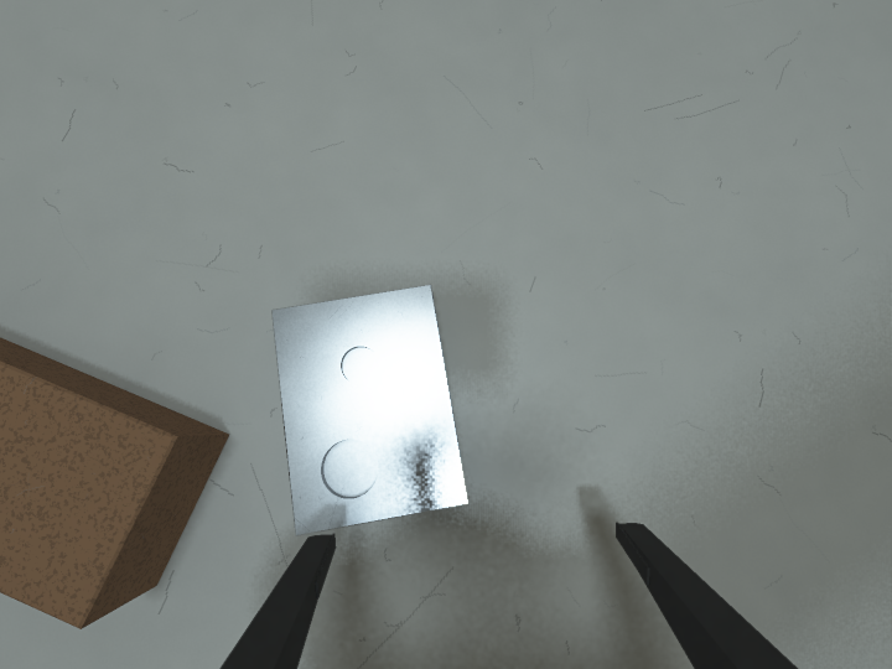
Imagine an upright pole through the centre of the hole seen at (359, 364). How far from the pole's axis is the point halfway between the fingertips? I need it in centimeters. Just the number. 6.7
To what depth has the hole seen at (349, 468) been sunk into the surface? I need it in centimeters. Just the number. 0.4
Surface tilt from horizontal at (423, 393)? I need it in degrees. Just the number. 0
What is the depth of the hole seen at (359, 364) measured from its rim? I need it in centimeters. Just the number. 0.3
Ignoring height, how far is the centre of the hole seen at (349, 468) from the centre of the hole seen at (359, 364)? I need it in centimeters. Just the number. 3.7
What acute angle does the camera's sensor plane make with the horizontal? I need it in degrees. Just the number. 11
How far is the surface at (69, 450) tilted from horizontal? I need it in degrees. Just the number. 0
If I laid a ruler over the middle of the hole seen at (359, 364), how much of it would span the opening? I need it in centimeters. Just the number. 1.4
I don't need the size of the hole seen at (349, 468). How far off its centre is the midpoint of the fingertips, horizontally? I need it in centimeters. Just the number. 4.6
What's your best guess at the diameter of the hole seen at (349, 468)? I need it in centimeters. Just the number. 2.1
